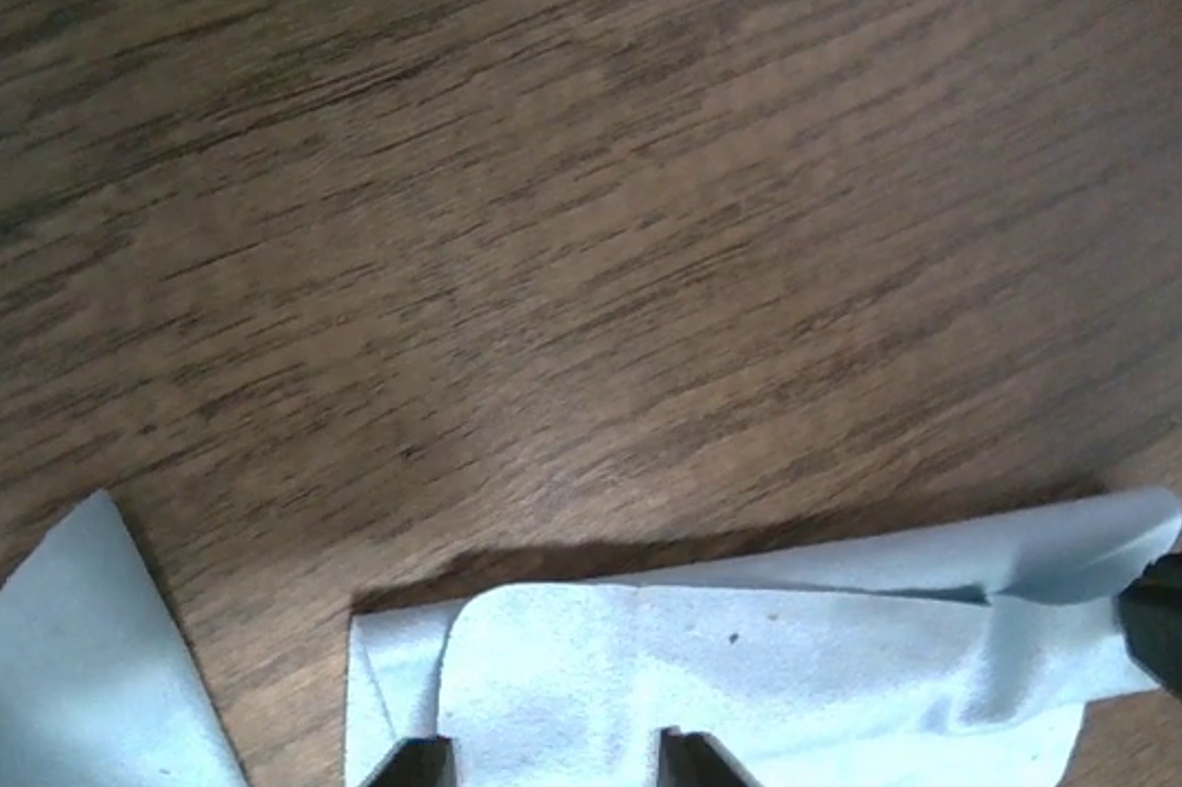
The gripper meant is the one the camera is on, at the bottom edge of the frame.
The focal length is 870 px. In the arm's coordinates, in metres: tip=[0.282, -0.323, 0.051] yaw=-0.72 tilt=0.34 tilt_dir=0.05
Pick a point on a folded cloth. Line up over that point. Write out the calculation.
Folded cloth: at (788, 672)
Going straight down, the gripper lands at: (497, 657)
Gap right in the image: about 0.046 m
Gap up in the image: about -0.007 m
Image right, in the arm's axes = (cos(yaw), sin(yaw)) = (cos(-0.72), sin(-0.72)) = (0.752, -0.659)
Image up, in the arm's axes = (-sin(yaw), cos(yaw)) = (0.659, 0.752)
Move = gap right * image right + gap up * image up = 0.046 * (0.752, -0.659) + (-0.007) * (0.659, 0.752) = (0.030, -0.036) m
Goal = tip + move = (0.282, -0.323) + (0.030, -0.036) = (0.312, -0.359) m
Distance to move = sqrt(0.030^2 + (-0.036)^2) = 0.047 m
Lined up before the move (within 0.02 m)? 0.047 >= 0.02, so no
